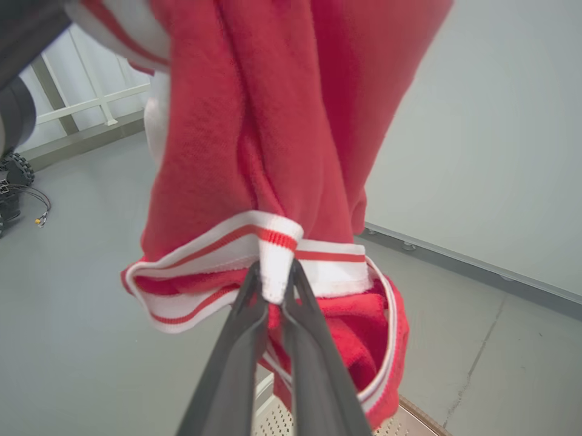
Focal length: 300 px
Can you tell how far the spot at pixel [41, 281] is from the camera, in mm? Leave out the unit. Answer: 713
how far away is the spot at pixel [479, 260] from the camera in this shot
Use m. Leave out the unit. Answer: 0.705
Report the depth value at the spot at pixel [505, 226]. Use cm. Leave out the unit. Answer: 63.6
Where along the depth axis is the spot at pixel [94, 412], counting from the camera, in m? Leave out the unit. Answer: 0.471
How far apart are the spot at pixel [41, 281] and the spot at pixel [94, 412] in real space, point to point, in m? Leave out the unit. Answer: 0.429
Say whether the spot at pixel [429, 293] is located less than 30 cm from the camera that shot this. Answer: nope
